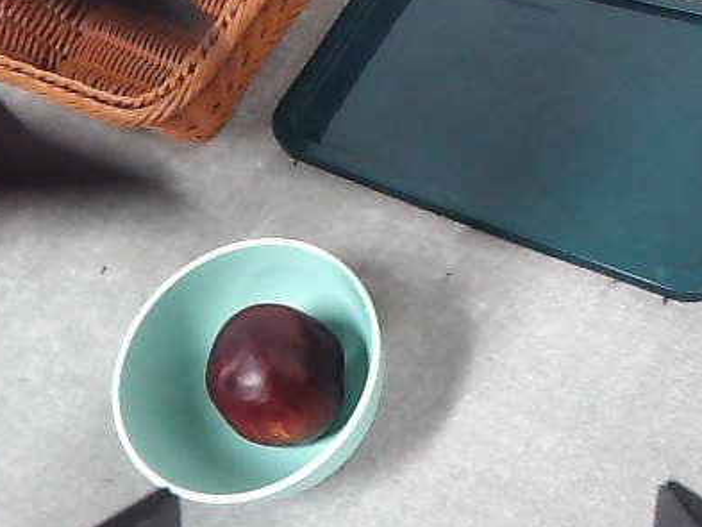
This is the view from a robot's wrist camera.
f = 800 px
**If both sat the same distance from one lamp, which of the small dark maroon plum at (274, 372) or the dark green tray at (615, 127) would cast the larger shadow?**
The dark green tray.

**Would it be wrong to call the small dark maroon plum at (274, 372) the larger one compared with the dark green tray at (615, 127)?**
Yes.

